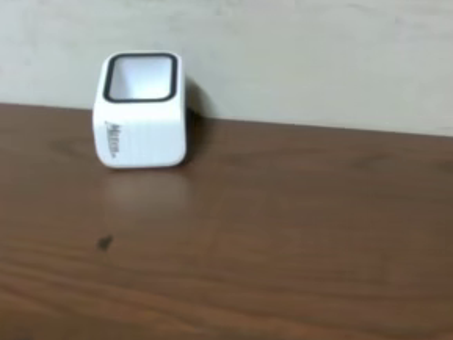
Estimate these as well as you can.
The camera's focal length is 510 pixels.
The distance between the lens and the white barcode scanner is 48.7 cm.
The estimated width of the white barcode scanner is 8.7 cm.
